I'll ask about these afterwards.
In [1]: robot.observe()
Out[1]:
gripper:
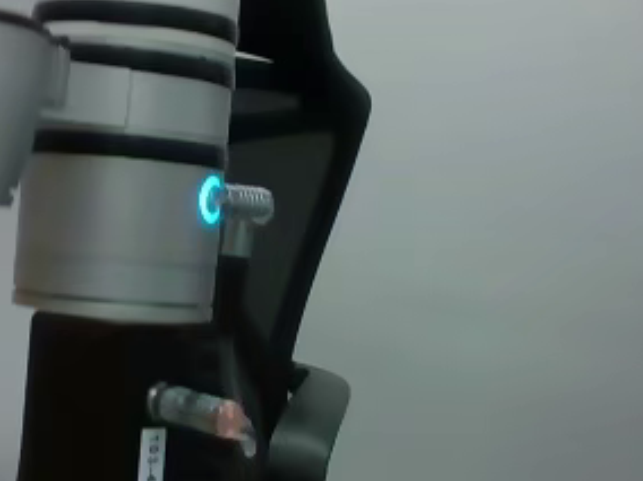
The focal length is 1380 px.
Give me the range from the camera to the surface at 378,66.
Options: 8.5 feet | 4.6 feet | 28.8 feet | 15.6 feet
8.5 feet
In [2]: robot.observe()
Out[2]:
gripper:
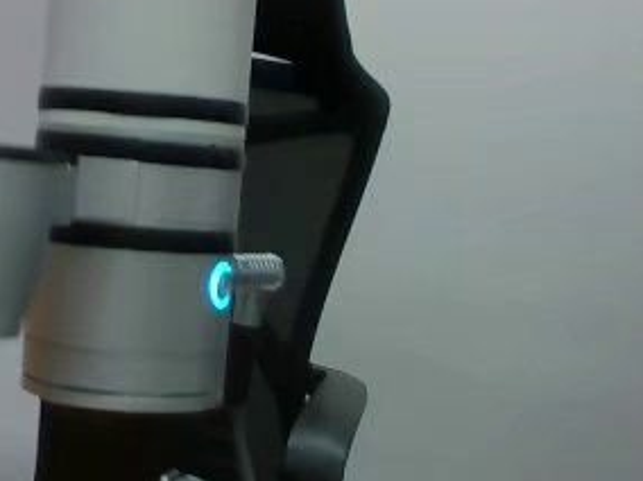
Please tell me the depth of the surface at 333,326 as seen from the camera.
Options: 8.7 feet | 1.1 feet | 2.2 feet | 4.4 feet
8.7 feet
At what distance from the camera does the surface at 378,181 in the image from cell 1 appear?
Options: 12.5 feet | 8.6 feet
8.6 feet
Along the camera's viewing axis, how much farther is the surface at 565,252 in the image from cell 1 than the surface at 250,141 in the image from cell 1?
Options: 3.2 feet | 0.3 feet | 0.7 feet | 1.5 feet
3.2 feet
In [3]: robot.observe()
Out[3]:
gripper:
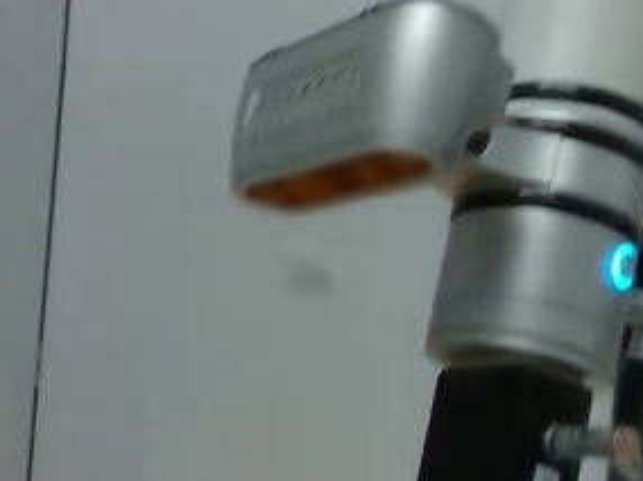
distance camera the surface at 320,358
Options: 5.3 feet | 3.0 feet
3.0 feet
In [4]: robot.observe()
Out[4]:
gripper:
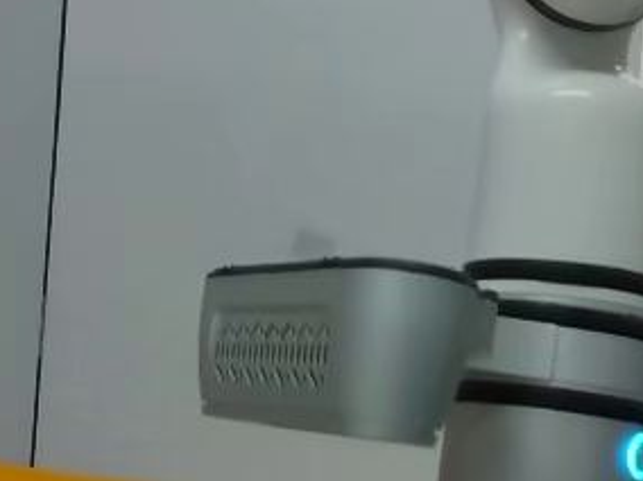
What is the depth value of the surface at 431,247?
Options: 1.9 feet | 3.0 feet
3.0 feet
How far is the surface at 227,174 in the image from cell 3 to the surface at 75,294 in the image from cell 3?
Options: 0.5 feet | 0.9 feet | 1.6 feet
0.5 feet
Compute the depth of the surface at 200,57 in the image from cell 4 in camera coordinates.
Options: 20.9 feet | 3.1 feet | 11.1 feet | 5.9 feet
3.1 feet
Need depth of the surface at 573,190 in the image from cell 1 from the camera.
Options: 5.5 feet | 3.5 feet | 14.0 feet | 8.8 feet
8.8 feet
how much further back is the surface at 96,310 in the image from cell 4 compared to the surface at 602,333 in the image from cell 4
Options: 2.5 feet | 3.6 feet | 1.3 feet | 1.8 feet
1.8 feet
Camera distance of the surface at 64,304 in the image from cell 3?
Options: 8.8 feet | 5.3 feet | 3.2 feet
3.2 feet
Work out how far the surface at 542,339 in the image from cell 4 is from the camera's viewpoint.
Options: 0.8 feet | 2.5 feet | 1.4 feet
1.4 feet
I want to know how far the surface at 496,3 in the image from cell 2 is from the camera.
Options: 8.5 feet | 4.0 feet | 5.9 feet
8.5 feet
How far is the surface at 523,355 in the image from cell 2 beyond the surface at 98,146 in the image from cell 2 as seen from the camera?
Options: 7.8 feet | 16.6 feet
7.8 feet
